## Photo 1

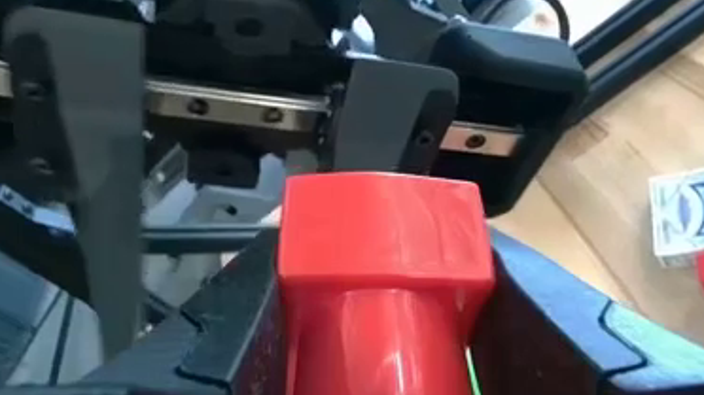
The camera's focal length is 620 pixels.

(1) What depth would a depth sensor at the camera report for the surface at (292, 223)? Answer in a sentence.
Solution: The depth is 91 mm.
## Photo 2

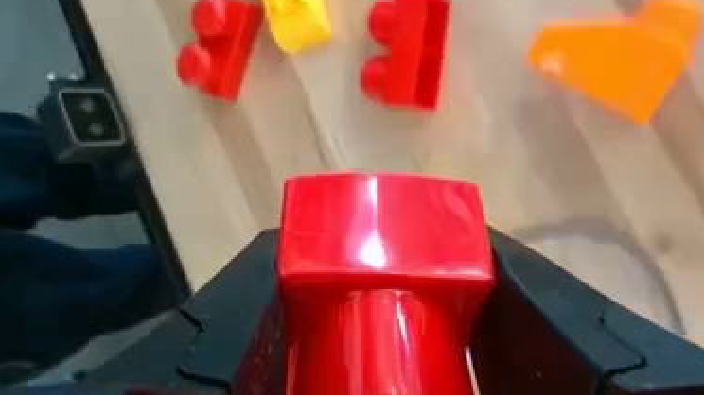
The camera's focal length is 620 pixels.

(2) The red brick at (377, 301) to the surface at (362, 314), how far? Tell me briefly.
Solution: Estimated: 3 mm.
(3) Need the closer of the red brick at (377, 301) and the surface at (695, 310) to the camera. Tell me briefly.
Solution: Looks like the red brick at (377, 301).
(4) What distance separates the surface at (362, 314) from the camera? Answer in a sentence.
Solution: I'd say 85 mm.
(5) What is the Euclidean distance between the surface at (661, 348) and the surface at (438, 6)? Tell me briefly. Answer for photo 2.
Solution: Approximately 290 mm.
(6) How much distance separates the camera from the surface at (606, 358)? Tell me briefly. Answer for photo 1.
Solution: Roughly 65 mm from the viewpoint.
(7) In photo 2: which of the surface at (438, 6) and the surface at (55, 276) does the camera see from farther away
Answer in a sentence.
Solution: The surface at (55, 276) is deeper.
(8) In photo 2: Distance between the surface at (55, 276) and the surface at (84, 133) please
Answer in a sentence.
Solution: I'd say 541 mm.
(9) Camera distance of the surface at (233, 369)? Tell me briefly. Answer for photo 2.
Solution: Somewhere near 62 mm.
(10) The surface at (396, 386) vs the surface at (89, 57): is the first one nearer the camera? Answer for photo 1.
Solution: yes
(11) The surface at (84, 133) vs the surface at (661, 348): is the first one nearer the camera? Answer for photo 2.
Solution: no
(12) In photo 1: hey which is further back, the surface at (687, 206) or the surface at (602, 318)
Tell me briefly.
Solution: The surface at (687, 206), I'd say.
